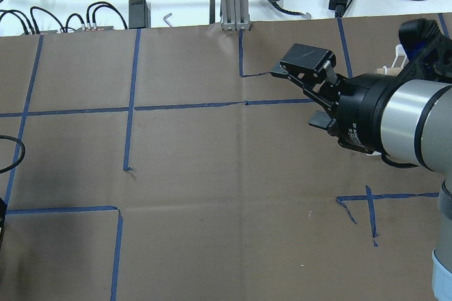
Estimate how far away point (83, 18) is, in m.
1.188
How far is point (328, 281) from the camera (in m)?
0.811
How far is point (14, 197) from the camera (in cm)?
91.8
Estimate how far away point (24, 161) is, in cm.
95.0
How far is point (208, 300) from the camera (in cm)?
80.6
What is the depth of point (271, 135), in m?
0.949
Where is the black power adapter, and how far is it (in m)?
(139, 9), 1.216 m
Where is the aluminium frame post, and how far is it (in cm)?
(235, 16), 102.9 cm
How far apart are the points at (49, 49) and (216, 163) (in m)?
0.527
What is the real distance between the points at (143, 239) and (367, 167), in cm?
46.7
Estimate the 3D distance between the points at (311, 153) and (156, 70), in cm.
41.2
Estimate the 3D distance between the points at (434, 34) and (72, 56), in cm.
89.3
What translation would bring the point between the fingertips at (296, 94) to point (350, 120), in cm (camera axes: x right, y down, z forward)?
3.6, 5.8, -12.6
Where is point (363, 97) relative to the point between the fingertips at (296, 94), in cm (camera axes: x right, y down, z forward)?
4.5, 3.8, -13.8
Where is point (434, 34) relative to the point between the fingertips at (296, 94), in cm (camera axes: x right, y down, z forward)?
11.2, -2.1, -14.1
